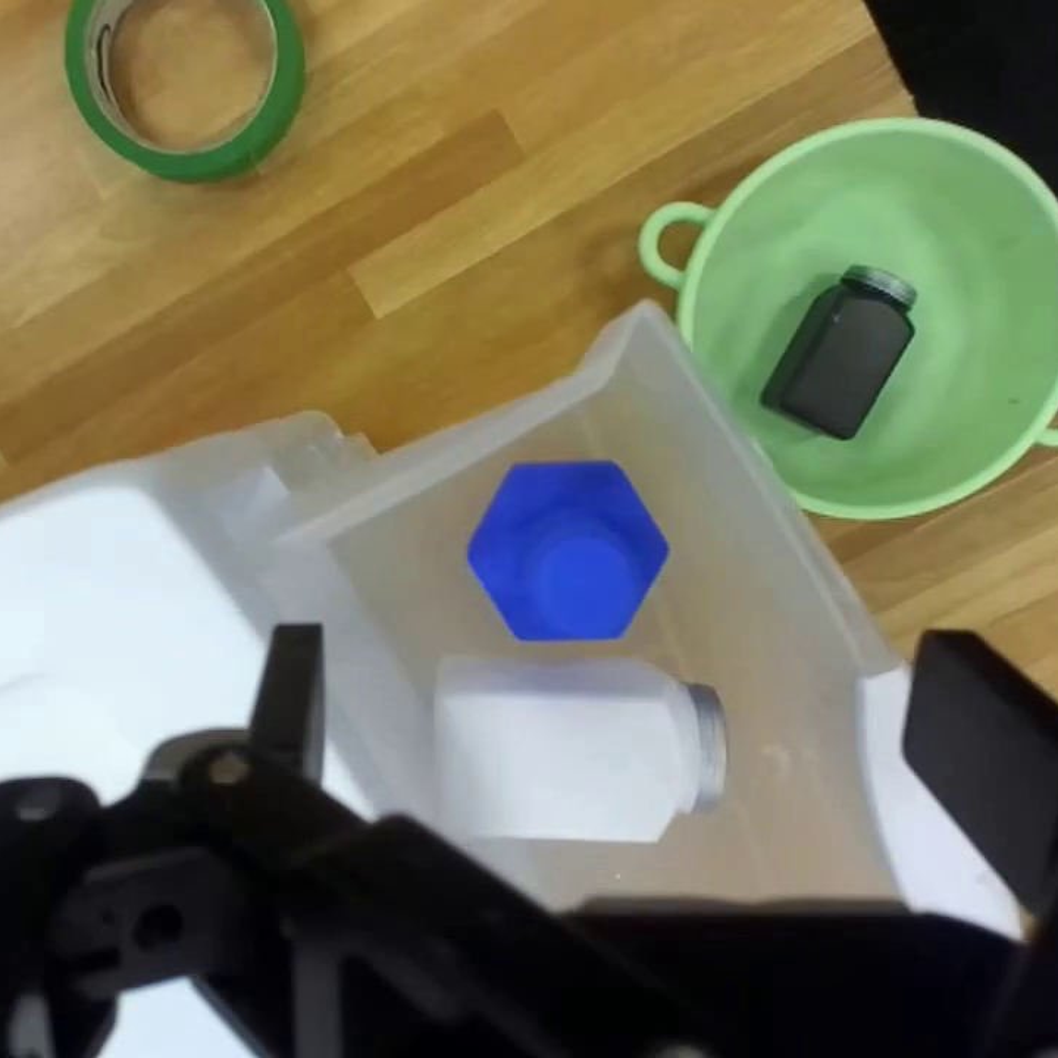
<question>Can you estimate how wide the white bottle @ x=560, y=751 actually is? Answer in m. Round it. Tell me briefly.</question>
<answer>Looks like 0.04 metres.</answer>
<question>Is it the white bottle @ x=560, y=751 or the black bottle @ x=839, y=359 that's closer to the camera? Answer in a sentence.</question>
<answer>It looks like the white bottle is nearer.</answer>
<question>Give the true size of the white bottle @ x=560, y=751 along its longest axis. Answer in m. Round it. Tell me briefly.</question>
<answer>0.07 metres, roughly.</answer>
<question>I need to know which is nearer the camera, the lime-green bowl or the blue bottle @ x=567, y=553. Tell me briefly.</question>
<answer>Going with the blue bottle.</answer>
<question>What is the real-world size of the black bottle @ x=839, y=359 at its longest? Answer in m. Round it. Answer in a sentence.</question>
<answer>I make the black bottle @ x=839, y=359 about 0.07 metres.</answer>
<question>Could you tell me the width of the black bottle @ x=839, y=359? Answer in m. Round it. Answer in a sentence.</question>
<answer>I'd estimate 0.04 metres.</answer>
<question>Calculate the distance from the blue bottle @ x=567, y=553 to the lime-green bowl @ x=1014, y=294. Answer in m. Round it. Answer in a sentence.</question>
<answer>I'd say 0.34 metres.</answer>
